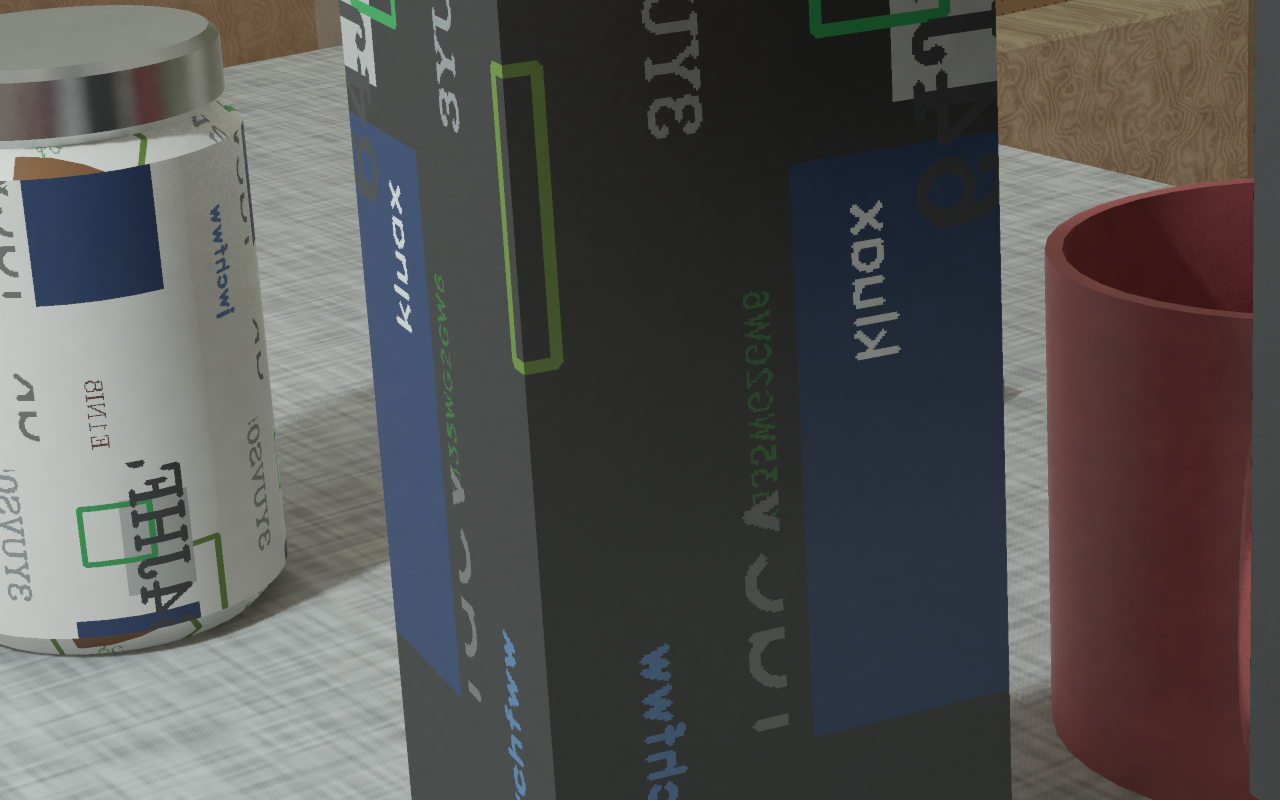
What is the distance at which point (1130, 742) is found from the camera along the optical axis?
510 millimetres

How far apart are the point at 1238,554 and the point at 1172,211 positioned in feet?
0.287

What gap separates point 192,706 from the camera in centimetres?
57.0

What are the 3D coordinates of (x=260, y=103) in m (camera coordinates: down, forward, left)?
(-0.107, 1.076, 0.137)

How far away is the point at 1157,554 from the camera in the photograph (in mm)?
494

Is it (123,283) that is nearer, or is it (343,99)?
(123,283)

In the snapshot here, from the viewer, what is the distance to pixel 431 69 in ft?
1.333

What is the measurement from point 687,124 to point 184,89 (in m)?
0.206

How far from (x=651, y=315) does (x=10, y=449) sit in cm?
22.1

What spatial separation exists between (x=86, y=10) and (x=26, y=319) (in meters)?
0.078

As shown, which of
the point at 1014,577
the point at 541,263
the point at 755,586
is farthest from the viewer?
the point at 1014,577

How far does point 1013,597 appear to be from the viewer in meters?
0.598

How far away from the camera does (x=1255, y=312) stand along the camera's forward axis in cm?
31.8

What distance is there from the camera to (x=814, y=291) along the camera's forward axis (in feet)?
1.334

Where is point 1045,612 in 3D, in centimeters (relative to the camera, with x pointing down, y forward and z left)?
(4.2, 59.0, -8.0)

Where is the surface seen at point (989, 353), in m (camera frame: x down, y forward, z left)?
(-0.007, 0.420, -0.049)

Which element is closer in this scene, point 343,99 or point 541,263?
point 541,263

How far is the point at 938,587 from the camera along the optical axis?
16.84 inches

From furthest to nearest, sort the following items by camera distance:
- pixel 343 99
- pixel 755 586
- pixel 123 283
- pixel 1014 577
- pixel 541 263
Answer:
pixel 343 99
pixel 1014 577
pixel 123 283
pixel 755 586
pixel 541 263

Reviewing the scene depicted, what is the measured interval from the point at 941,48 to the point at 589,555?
8.4 cm

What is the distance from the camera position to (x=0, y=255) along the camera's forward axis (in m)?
0.566

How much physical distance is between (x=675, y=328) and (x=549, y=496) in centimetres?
2.8
